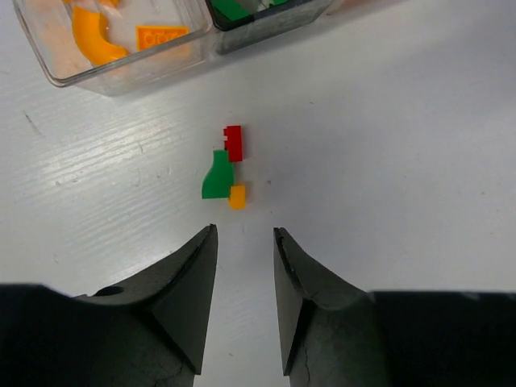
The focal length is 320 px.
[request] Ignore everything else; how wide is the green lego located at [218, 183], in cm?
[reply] Probably around 1.8 cm.
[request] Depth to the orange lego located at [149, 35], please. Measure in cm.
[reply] 19.2 cm, roughly.
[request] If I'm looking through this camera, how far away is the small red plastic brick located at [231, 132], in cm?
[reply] About 20.9 cm from the camera.
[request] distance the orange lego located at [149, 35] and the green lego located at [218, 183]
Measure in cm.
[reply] ~10.0 cm
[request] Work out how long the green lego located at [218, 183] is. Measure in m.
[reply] close to 0.032 m
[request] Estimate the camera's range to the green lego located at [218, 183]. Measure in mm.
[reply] That's 212 mm.
